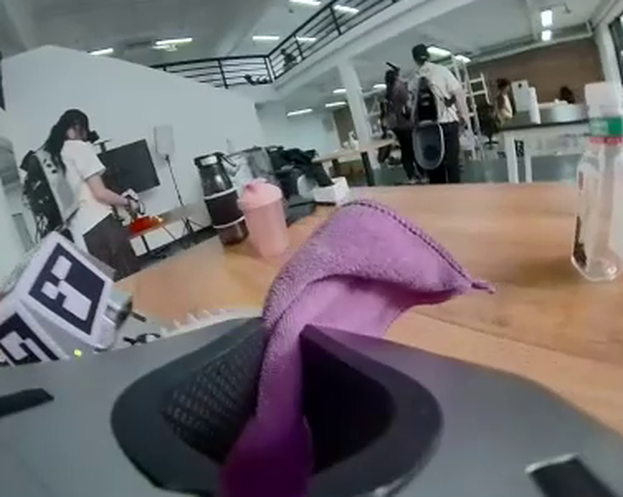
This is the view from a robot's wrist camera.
Seen from the camera, which is farther off, point x=402, y=2 or point x=486, y=223?
Point x=402, y=2.
Give the depth of point x=233, y=98 relative to the camera. (Unit: meters)
3.63 m.
Point x=323, y=298 nearer to the lens than point x=304, y=73? Answer yes or no.
Yes.
Point x=161, y=197 or the cloth at x=346, y=256: which one is nearer the camera?
The cloth at x=346, y=256.
Range to point x=346, y=0 in meters?
3.25 m.
